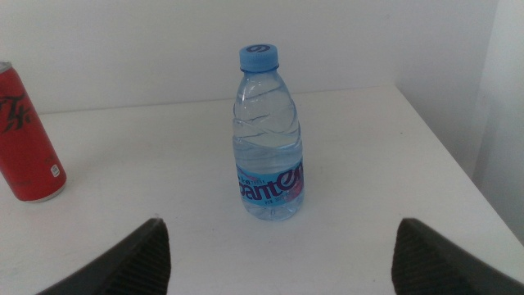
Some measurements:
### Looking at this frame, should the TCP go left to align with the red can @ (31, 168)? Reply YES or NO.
YES

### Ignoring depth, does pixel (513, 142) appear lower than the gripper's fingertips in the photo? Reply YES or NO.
NO

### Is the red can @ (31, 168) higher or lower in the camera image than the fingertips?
higher

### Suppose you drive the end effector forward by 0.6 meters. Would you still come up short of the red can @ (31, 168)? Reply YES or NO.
NO

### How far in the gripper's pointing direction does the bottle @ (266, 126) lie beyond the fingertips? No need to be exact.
about 0.20 meters

